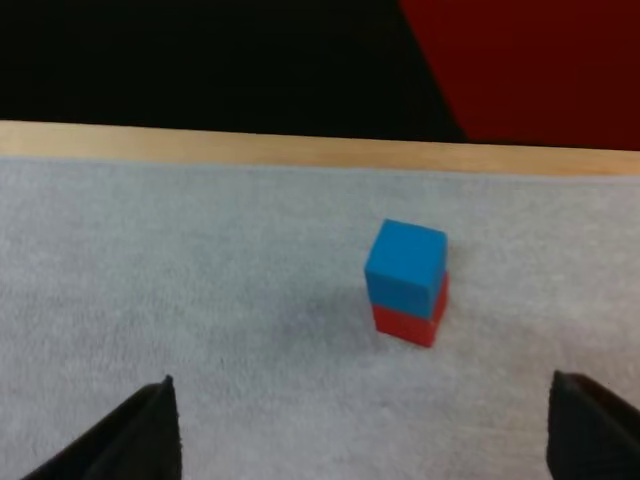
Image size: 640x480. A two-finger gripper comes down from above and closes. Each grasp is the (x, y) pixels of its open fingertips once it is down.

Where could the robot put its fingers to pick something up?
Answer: [[360, 267], [458, 290]]

